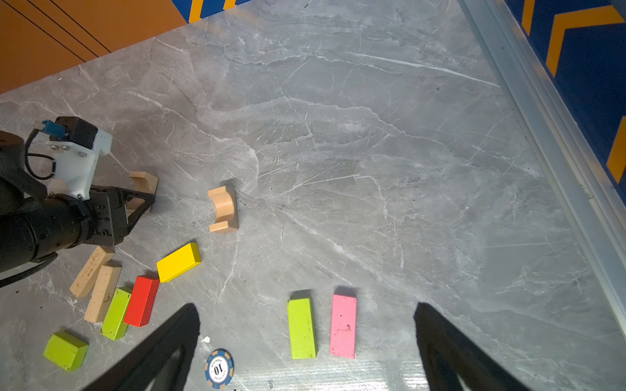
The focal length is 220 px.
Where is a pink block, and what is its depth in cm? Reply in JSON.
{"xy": [344, 304], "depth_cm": 26.2}
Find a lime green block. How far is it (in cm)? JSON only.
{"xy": [66, 349], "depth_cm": 32.4}
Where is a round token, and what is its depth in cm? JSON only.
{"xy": [220, 367], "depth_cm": 28.5}
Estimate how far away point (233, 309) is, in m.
0.304
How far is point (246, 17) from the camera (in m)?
0.451
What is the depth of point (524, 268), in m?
0.249
